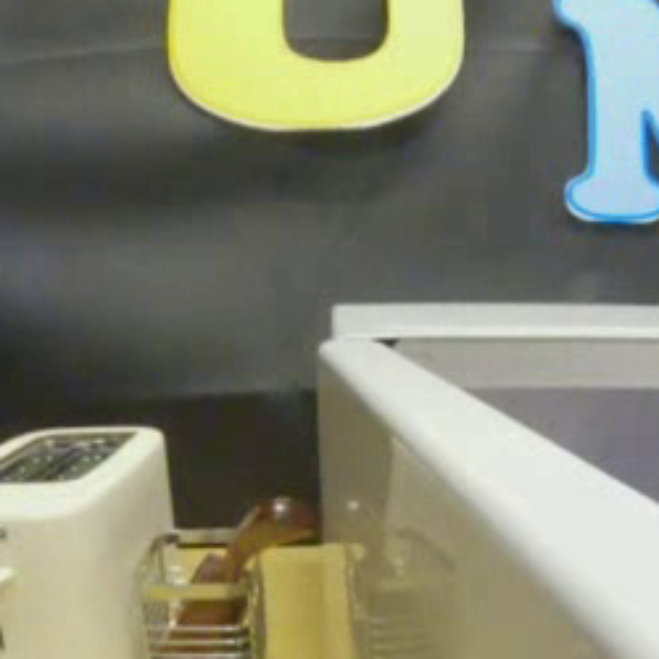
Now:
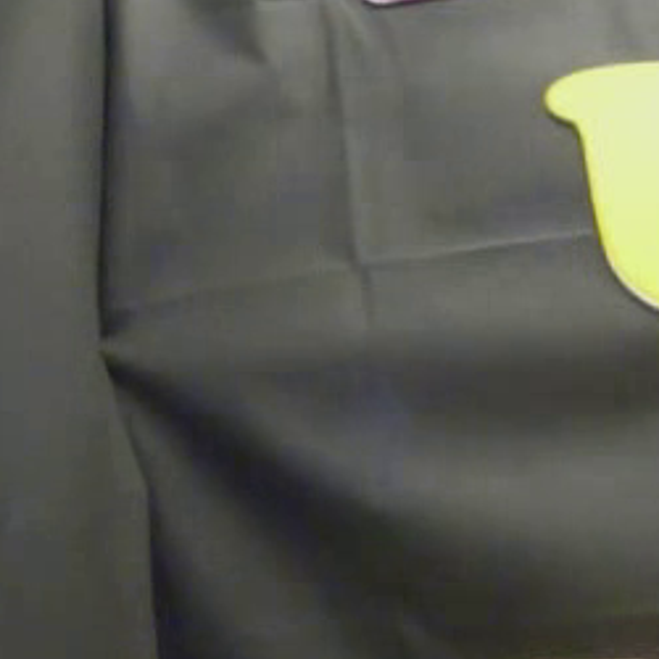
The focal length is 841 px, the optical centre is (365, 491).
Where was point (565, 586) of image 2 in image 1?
[96, 367]
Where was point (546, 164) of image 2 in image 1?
out of view
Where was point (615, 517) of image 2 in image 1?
[143, 309]
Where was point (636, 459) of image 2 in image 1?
[167, 255]
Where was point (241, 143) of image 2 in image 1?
out of view
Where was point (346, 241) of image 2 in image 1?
out of view
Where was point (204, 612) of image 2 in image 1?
out of view
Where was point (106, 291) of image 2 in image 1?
out of view
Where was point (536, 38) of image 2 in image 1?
out of view
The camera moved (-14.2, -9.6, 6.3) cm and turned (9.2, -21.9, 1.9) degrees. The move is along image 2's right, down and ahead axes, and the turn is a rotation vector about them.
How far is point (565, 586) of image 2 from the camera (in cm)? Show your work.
In image 1: (96, 367)
Lens distortion: too large to triangulate
Depth by eye ≈ 77.5 cm
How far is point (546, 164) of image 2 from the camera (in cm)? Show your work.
In image 1: out of view, so can't triangulate
Depth by eye ≈ 76.8 cm
